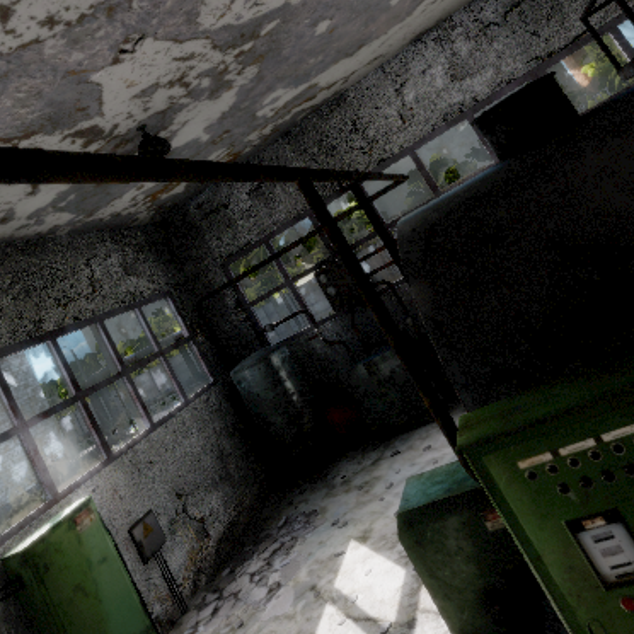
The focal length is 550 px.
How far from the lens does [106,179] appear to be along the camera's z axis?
2125 mm

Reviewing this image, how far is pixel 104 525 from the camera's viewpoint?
8126mm

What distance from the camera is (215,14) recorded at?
5834mm

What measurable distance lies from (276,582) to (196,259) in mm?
7590

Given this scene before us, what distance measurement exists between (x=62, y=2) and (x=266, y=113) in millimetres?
6246

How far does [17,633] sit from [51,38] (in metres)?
7.06

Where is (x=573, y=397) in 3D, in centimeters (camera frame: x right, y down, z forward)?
(129, 38, 319)

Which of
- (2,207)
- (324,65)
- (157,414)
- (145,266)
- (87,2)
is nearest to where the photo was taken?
(87,2)

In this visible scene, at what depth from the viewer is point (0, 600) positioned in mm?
6870

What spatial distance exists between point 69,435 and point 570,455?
64532mm

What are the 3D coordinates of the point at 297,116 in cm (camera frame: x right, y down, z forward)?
(-46, -446, 1158)

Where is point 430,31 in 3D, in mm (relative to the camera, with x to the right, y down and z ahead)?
(2305, -5932, 10957)

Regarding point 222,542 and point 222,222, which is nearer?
point 222,542

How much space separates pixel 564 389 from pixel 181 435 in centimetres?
903

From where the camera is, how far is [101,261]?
1110 centimetres

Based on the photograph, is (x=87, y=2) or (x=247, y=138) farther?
(x=247, y=138)

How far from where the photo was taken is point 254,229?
13.0 meters

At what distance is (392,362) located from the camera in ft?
38.8

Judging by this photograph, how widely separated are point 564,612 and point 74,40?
5.80 meters

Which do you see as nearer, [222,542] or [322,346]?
[222,542]

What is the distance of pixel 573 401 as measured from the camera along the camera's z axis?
315 centimetres

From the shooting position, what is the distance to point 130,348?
57.6 metres

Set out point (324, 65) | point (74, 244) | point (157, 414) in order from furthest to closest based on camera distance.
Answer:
point (157, 414) → point (74, 244) → point (324, 65)
